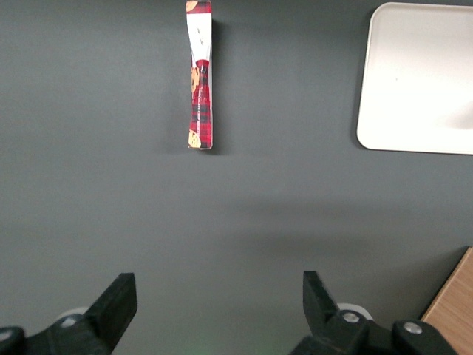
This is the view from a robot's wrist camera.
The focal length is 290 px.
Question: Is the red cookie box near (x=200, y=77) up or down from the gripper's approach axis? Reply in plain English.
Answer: In the end effector's frame, pointing straight at the red cookie box near (x=200, y=77) requires the gripper to move up.

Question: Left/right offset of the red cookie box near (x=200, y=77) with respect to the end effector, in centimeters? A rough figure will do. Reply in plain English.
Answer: To be in line with the red cookie box near (x=200, y=77), the fingertips should slide 5 cm left.

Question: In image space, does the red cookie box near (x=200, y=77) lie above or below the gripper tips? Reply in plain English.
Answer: The red cookie box near (x=200, y=77) appears above the gripper tips in the photo.

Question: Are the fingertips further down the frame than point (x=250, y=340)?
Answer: No.

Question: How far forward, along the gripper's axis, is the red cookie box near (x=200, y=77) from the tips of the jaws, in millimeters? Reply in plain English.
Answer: Moving straight along its axis, the tool tip reaches the level of the red cookie box near (x=200, y=77) after 330 mm.

